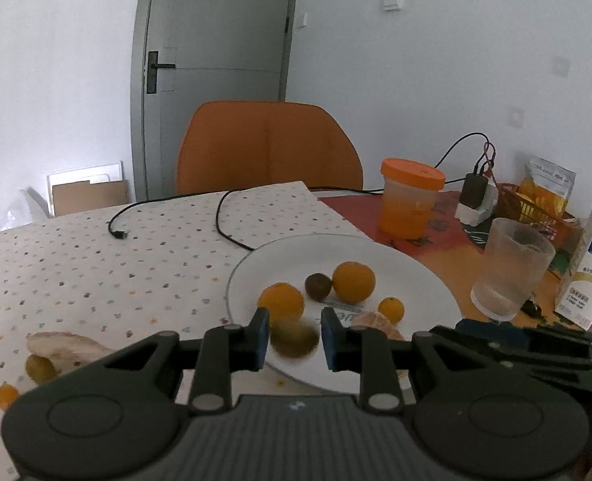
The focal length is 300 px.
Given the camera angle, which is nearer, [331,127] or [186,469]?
[186,469]

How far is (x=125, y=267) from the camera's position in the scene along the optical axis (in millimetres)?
305

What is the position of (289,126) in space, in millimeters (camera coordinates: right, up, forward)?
(-17, 297, 748)

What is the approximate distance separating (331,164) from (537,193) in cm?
53.8

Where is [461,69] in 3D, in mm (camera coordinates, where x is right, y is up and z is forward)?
(484, 503, 679)

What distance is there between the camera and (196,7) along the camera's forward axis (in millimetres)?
1166

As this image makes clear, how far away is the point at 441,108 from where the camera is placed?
2.590 feet

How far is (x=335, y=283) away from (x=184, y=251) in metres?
0.186

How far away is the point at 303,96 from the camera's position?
4.869 feet

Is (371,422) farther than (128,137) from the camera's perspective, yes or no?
No

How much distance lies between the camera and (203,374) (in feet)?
0.231

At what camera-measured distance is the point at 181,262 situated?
32.9 centimetres

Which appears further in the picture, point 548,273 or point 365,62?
point 365,62

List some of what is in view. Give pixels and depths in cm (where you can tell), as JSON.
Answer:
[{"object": "black cable", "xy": [167, 198]}, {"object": "dotted cloth", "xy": [98, 264], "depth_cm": 30.0}, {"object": "dark brown fruit", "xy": [318, 285], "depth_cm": 28.1}, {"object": "kumquat", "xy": [391, 309], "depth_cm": 25.5}, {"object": "grey door", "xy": [219, 35], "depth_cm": 130.7}, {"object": "orange chair", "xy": [268, 148], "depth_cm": 74.2}]

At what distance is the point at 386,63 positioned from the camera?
938 mm

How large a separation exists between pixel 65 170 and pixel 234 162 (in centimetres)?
126.3

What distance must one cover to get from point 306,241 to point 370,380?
0.855ft

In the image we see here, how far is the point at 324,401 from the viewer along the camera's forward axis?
2.35 inches
